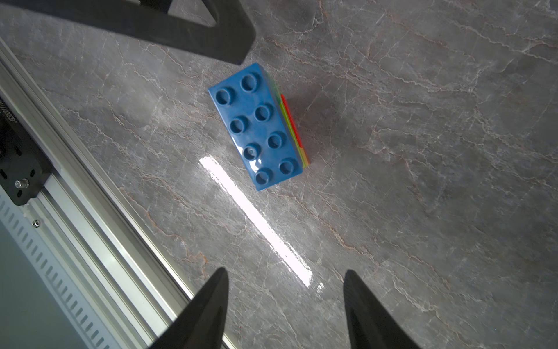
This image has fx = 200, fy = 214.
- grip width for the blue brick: 3.1 cm.
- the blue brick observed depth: 10.6 cm.
